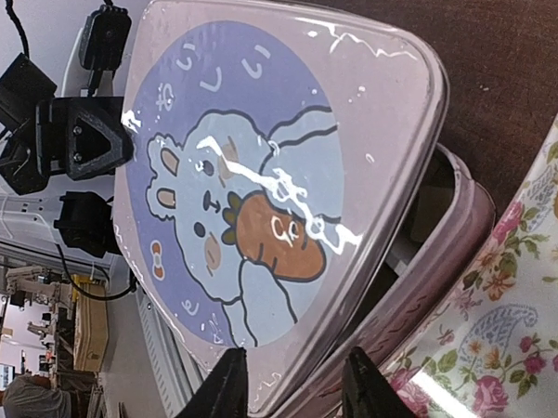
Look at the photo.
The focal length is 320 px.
**Question:** How should the jaws travel relative to themselves to get to the lid seen at (282, 121)? Give it in m.
**Answer:** Estimate: 0.004 m left, 0.065 m up and 0.053 m forward.

**Question:** Looking at this wrist-camera photo, should the end effector go up or down to be pointed right at the pink floral tray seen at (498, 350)?
**Answer:** It's down.

**Question:** need to line the fingers up with the pink floral tray, which way, left or right?
**Answer:** Right.

**Question:** How far must the jaws travel forward to reach the level of the pink floral tray? Give it in m.
**Answer:** 0.006 m in the pointing direction.

